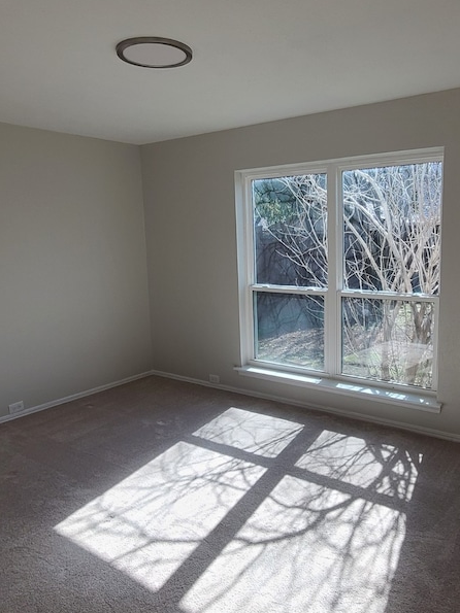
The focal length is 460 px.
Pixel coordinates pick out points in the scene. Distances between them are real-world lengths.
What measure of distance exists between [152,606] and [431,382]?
2501 millimetres

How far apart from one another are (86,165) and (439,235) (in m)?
3.25

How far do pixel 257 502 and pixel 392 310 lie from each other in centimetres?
182

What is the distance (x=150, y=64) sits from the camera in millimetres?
2521

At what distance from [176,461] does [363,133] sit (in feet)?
9.09

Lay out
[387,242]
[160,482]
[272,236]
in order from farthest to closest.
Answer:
1. [272,236]
2. [387,242]
3. [160,482]

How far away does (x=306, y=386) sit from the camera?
403 cm

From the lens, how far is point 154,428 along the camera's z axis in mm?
3821

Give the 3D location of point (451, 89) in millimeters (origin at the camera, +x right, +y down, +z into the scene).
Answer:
(1497, -1471, 2996)

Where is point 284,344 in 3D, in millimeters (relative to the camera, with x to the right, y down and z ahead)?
(517, 356, 4312)

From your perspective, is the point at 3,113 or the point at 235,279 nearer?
the point at 3,113

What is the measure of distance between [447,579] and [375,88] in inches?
112

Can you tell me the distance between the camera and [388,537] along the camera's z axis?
2328 mm

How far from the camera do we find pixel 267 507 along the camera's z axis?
2.66m

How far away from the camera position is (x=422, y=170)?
3320 millimetres

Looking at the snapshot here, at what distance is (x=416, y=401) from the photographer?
3.44 metres

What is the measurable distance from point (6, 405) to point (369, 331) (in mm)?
3152

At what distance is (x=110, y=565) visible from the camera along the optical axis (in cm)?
228

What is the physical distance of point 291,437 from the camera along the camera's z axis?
3.50 metres

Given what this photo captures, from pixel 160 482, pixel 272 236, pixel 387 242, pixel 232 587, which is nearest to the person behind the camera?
pixel 232 587

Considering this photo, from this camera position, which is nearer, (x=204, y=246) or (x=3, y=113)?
(x=3, y=113)

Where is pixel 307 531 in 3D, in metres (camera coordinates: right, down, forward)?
(0.42, 1.18, 2.42)

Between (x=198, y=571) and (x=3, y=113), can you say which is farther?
(x=3, y=113)
